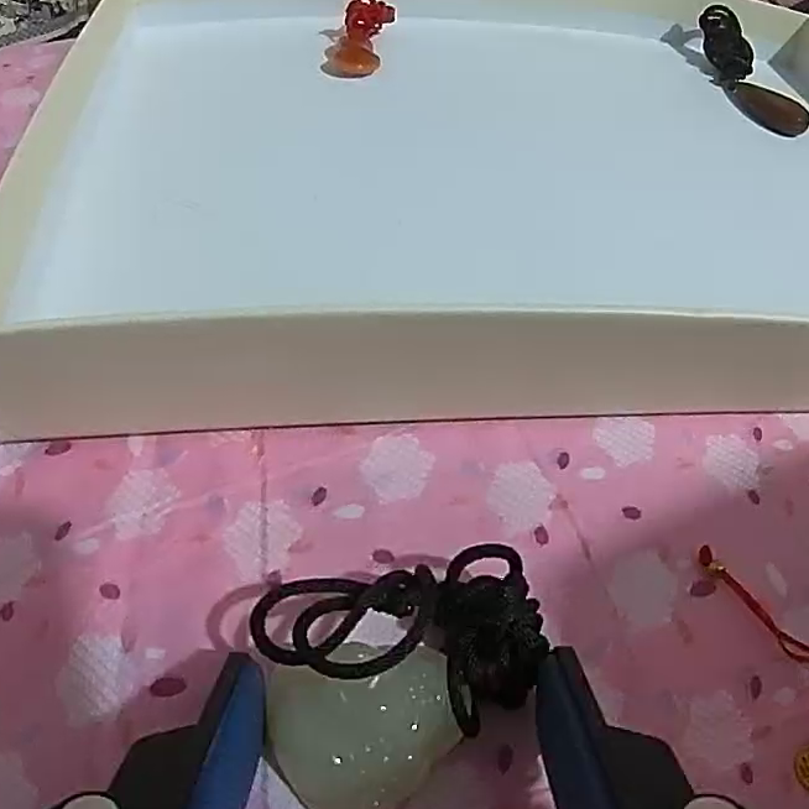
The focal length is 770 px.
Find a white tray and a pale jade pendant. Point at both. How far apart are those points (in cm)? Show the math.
White tray: pixel (531, 218), depth ≈ 21.0 cm
Pale jade pendant: pixel (359, 747), depth ≈ 11.7 cm
Difference in the image plane ≈ 12.7 cm
Depth difference = 21.0 - 11.7 = 9.3 cm
Straight-line distance = sqrt(difference in the image plane^2 + depth difference^2) = sqrt(12.7^2 + 9.3^2) = 15.7 cm
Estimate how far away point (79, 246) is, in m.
0.19
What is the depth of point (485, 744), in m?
0.12
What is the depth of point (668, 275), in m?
0.20
